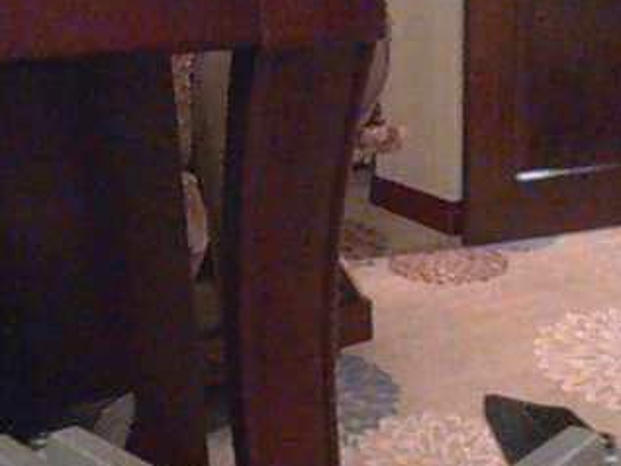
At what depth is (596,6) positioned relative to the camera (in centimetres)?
174.7

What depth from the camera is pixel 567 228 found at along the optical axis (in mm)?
1889

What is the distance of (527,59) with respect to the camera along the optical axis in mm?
1751

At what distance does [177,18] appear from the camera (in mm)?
379

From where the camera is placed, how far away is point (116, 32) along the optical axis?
369mm

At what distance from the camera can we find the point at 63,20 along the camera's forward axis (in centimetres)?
35.9

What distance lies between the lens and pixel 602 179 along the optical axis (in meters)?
1.869

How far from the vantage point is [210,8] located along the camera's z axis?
15.15 inches

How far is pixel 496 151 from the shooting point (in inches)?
70.49
